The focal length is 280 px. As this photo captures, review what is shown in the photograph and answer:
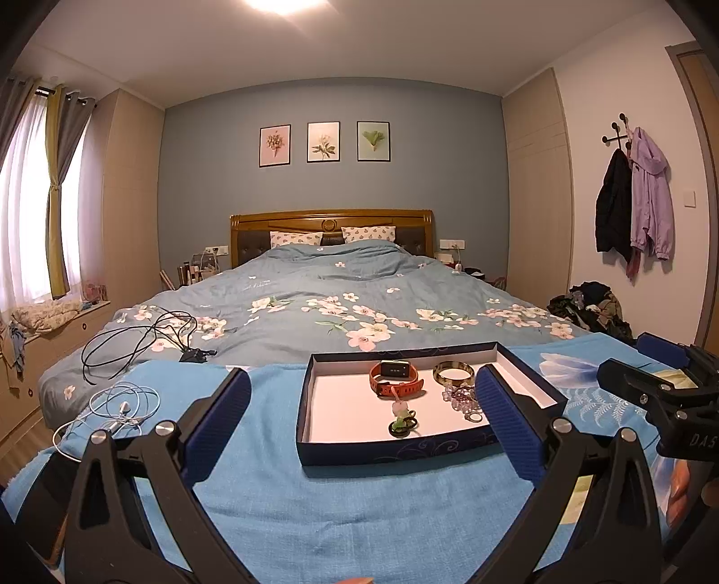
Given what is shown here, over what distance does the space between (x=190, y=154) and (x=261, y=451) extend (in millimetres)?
2954

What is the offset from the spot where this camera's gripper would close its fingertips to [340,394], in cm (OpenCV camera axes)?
(-2.8, 10.0, 20.9)

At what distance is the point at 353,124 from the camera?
2.21m

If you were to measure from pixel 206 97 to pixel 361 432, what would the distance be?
322.1 centimetres

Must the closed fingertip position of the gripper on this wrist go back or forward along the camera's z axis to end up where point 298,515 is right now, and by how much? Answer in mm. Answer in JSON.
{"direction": "forward", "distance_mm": 29}

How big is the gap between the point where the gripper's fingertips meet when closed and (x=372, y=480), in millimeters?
152

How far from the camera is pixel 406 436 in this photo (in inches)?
10.26

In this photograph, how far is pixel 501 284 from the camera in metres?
2.61

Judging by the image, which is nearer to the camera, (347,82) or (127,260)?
(127,260)

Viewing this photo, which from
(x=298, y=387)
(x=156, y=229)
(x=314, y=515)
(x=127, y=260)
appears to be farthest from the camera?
(x=156, y=229)

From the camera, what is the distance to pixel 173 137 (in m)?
2.08

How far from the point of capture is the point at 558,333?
0.69m

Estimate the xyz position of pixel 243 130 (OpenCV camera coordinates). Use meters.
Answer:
(-1.139, -1.528, 2.150)

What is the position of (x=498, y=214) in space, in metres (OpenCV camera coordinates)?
(1.358, -0.759, 2.466)

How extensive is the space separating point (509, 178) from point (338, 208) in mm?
1762

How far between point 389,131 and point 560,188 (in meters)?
1.58

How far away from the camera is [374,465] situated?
0.22 metres

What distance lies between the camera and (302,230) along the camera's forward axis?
7.492ft

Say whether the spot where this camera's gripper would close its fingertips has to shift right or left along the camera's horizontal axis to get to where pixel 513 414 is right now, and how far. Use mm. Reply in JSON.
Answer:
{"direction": "right", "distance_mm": 51}

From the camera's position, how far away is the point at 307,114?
2161 millimetres

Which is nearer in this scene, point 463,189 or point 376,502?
point 376,502

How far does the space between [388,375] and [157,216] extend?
3023 millimetres

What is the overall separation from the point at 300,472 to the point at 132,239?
278.5 centimetres

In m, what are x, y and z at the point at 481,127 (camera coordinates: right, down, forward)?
(1.209, -1.644, 2.262)

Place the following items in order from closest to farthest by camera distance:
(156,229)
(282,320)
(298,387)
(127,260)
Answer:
(298,387) < (282,320) < (127,260) < (156,229)

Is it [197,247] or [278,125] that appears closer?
[278,125]

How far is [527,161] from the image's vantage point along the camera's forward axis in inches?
79.73
